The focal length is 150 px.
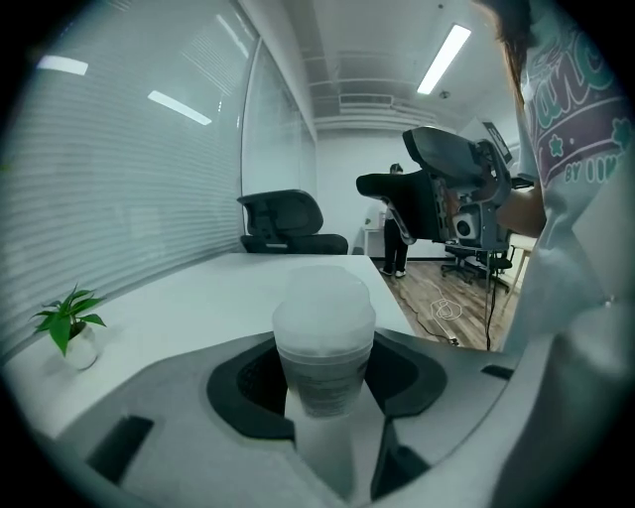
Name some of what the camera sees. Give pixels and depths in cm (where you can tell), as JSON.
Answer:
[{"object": "person", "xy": [397, 229]}, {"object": "translucent white cotton swab container", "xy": [324, 342], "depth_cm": 6.7}, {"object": "white table", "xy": [199, 299], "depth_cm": 22.6}]

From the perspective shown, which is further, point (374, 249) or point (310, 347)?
point (374, 249)

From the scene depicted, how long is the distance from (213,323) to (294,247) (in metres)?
0.416

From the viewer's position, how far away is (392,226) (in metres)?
2.061

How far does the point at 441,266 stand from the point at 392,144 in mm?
2553

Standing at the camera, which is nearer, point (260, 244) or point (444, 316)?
point (260, 244)

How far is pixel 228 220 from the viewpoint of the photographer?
2.033 ft

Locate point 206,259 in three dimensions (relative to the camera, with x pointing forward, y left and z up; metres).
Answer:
(0.505, 0.458, -0.019)

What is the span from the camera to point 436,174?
9.0cm

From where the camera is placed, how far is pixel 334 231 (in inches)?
109.94

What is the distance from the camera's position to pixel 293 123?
1310 millimetres

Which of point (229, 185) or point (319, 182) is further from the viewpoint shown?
point (319, 182)

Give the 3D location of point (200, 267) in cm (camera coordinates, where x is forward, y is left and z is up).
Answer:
(40.9, 39.8, -4.2)

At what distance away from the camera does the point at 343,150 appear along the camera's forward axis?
8.056 feet

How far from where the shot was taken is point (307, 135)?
1830 mm

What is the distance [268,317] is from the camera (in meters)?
0.193

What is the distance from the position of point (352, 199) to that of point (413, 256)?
1.673 meters

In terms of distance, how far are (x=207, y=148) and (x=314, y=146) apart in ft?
7.714
